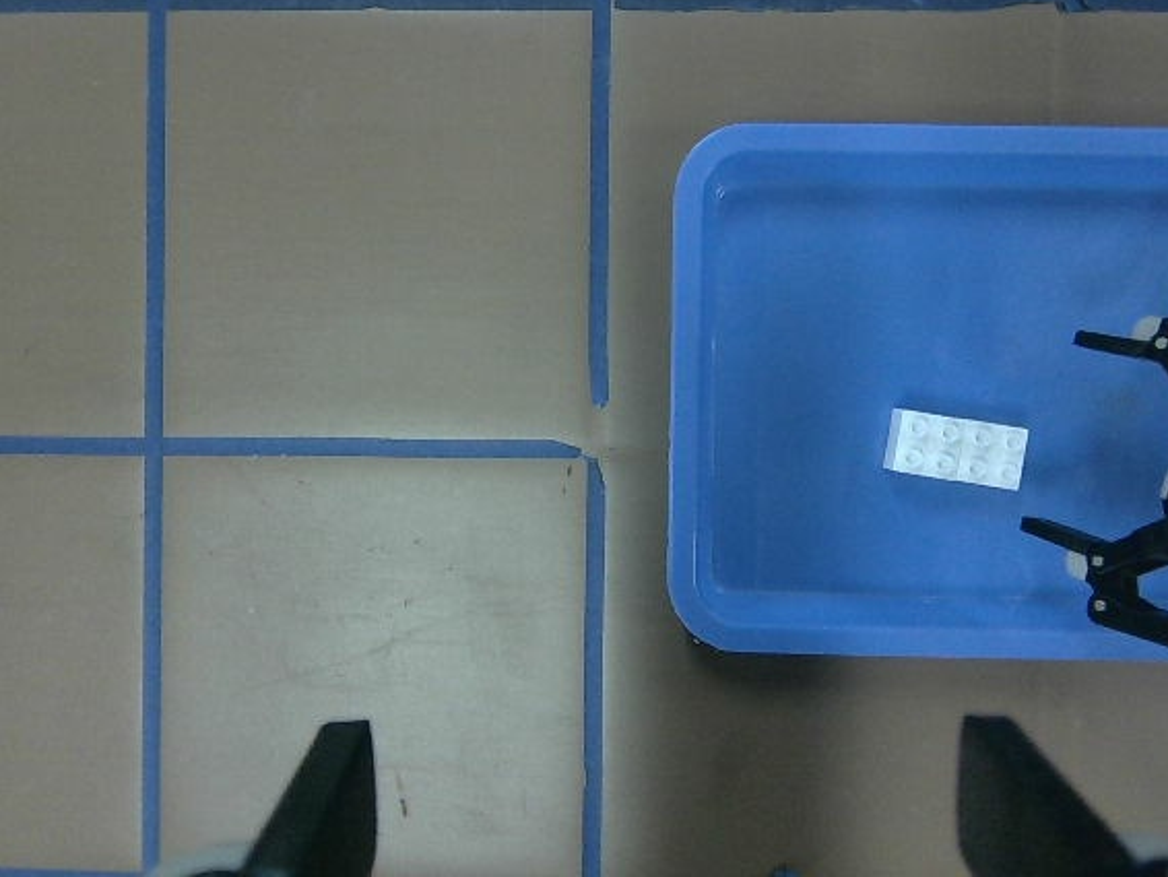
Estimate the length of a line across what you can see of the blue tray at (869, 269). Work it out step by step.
Physical size ≈ 26.1 cm
Edge pixels: (955, 654), (964, 128)
Size in pixels = √((964 - 955)² + (654 - 128)²) = 526 px
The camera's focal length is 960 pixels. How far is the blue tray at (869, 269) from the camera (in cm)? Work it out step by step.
Distance = focal length · physical size / size in pixels = 960 · 26.1 / 526 = 47.6 cm
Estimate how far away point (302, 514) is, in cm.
51.7
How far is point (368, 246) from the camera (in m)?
0.515
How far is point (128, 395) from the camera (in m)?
0.519
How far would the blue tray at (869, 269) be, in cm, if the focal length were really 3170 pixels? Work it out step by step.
Distance = focal length · physical size / size in pixels = 3170 · 26.1 / 526 = 157.3 cm
